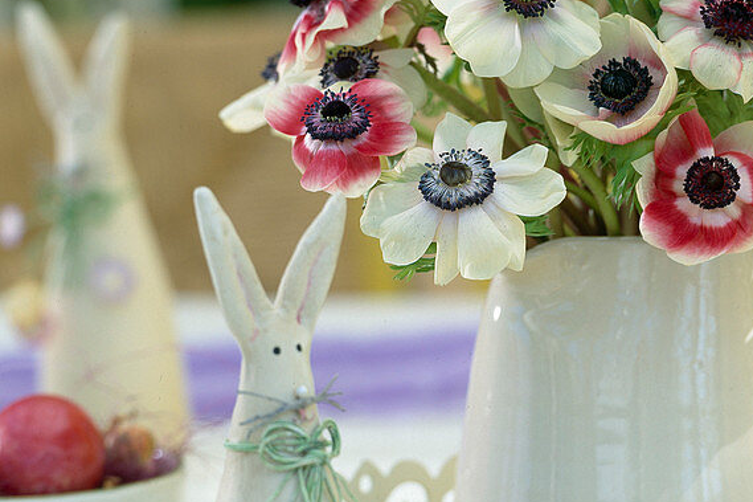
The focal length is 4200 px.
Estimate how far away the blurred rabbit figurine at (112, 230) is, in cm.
176.8
